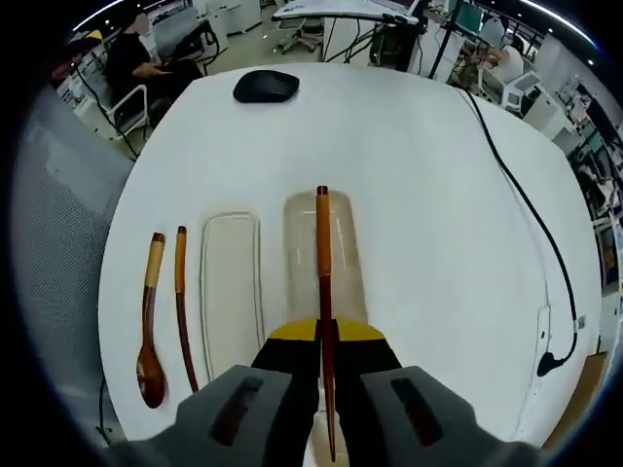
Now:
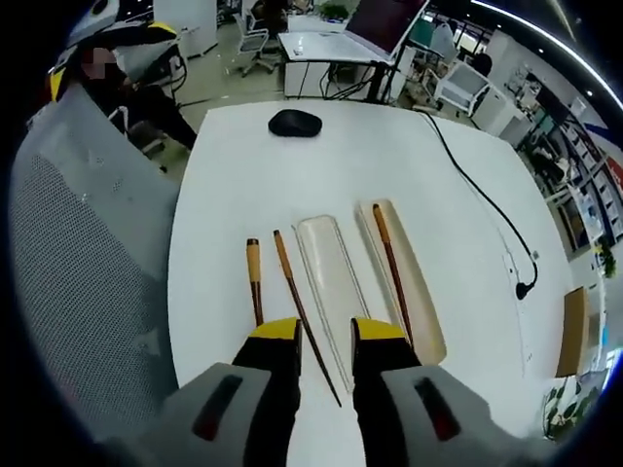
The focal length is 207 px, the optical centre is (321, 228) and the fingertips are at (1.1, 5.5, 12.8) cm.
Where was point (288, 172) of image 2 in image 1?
[231, 147]
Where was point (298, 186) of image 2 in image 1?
[233, 165]
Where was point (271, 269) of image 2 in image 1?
[166, 274]
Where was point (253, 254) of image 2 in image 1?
[155, 253]
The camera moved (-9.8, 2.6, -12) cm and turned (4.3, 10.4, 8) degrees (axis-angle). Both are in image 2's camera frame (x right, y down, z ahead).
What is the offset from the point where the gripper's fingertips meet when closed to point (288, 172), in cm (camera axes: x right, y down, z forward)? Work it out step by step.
Same point in image 1: (231, 147)
Lens distortion: too large to triangulate
Depth by eye: about 30.7 cm
Right of the camera: about -5.1 cm
Down from the camera: about -8.5 cm
Offset = (right, down, depth) - fingertips = (-5.1, -8.5, 30.7) - (1.1, 5.5, 12.8) = (-6.2, -14.0, 17.9) cm
Between the fingers? no
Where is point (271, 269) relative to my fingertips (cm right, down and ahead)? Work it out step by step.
Same point in image 1: (166, 274)
Lens distortion: too large to triangulate
Depth by eye: about 23.7 cm
Right of the camera: about -6.1 cm
Down from the camera: about 4.9 cm
Offset = (right, down, depth) - fingertips = (-6.1, 4.9, 23.7) - (1.1, 5.5, 12.8) = (-7.2, -0.6, 10.9) cm
Between the fingers? no
